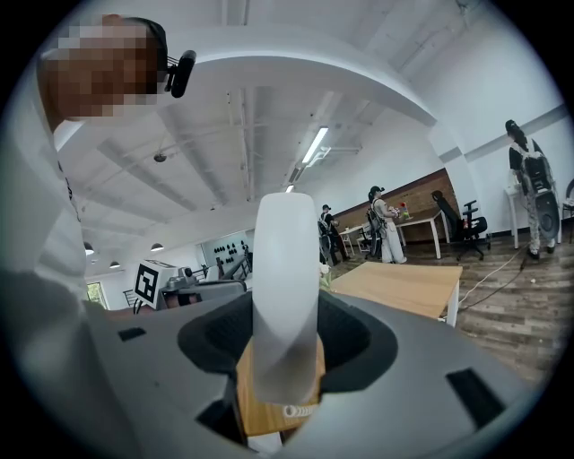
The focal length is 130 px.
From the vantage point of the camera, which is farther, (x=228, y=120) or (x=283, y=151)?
(x=283, y=151)

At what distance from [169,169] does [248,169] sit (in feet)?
7.164

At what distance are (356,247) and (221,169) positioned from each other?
4906 millimetres

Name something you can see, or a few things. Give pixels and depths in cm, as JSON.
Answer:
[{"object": "handset", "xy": [287, 269], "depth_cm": 9.0}]

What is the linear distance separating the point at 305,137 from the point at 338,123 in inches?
39.32

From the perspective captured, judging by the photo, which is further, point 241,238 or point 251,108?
point 241,238

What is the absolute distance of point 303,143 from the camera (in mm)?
3164

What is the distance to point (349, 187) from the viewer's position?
395.0cm

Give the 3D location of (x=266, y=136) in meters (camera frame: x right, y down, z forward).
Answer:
(-0.438, -2.070, 2.739)

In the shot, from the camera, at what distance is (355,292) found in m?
0.736

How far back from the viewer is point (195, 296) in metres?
0.177

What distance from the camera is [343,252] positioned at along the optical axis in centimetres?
379.9

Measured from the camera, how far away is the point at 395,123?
194.4 cm

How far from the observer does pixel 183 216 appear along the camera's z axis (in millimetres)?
5141

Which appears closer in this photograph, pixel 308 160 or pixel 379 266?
pixel 379 266

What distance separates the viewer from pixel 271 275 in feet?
0.291

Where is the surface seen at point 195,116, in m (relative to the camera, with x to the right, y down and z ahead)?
(-1.561, -1.915, 1.668)

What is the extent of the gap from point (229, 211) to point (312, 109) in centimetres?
504.9
